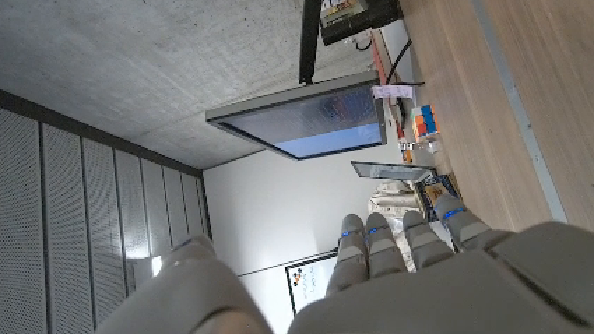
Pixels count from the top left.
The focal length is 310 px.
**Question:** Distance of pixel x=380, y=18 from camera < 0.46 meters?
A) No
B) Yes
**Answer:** A

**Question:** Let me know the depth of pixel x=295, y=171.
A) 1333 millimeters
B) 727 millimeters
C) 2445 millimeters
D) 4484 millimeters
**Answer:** C

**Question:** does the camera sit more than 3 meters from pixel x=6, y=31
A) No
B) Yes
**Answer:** A

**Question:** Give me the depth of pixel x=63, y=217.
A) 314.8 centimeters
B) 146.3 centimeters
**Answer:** B

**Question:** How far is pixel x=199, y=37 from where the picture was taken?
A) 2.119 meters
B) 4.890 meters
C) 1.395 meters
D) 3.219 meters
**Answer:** C

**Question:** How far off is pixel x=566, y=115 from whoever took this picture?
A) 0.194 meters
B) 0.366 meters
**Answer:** A

